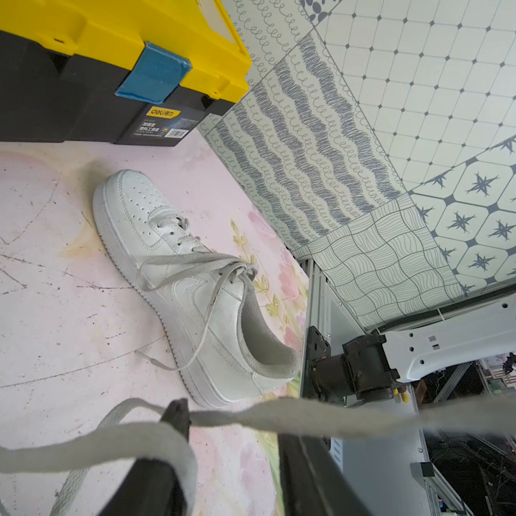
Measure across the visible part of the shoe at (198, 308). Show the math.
Actual size ~ 26.4 cm
Endpoints: (127, 169), (244, 398)
Apparent size = sqrt((244 - 127)**2 + (398 - 169)**2) = 257 px
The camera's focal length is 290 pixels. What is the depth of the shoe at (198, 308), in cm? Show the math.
Depth = focal length * actual size / apparent size = 290 * 26.4 / 257 = 29.8 cm
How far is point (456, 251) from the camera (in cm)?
65.9
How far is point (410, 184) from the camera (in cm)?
60.8
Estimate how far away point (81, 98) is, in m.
0.277
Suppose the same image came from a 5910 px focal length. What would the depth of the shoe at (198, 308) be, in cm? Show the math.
Depth = focal length * actual size / apparent size = 5910 * 26.4 / 257 = 607.1 cm
